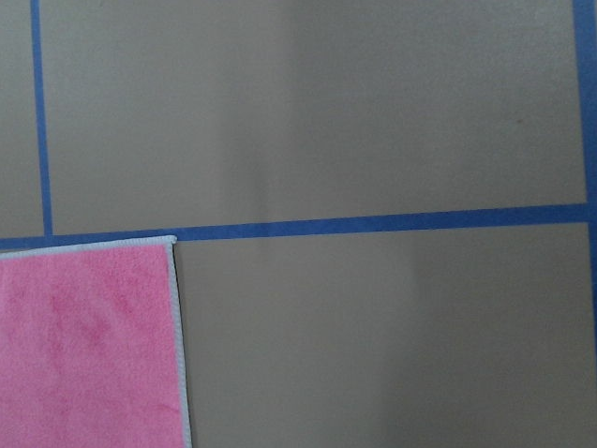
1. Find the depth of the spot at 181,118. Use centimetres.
31.9 cm
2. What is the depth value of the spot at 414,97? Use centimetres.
25.9 cm
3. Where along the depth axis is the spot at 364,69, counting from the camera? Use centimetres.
27.0 cm
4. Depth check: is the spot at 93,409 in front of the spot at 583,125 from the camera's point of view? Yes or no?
No
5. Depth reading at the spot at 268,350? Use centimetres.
29.6 cm
